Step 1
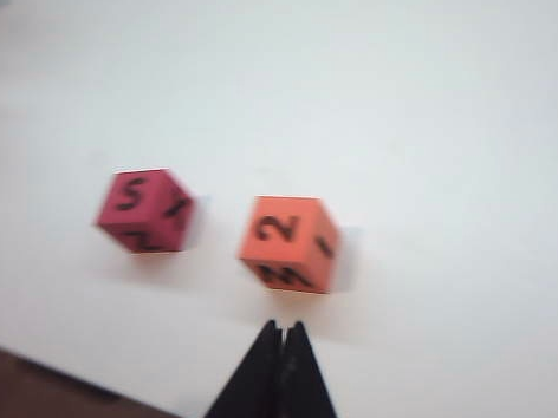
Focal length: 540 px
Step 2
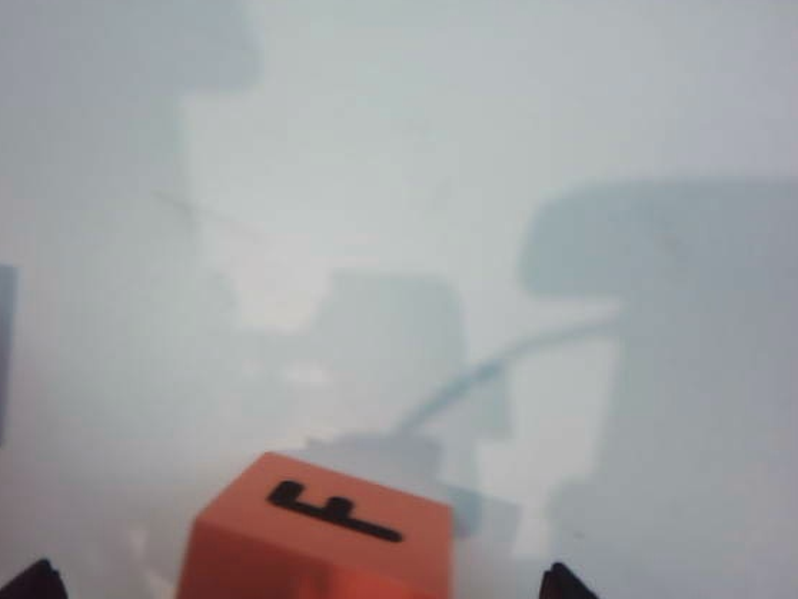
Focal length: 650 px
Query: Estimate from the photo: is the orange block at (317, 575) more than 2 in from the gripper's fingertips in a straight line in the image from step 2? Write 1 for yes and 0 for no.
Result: 0
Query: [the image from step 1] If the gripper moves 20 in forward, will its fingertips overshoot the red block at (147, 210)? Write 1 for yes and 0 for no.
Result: 1
